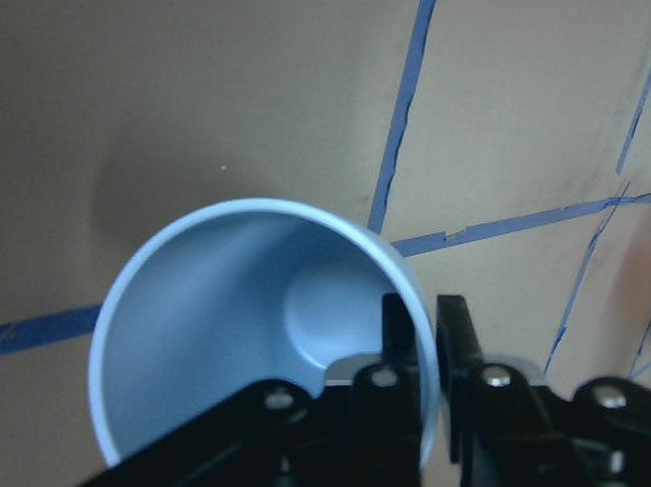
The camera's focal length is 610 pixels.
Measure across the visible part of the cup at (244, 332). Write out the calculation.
Real size: about 8.3 cm
Opposite edges: (93, 332), (432, 332)
Size in pixels = 432 - 93 = 339 px
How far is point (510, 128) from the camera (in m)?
0.314
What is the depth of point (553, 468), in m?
0.081
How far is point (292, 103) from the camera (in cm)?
21.0
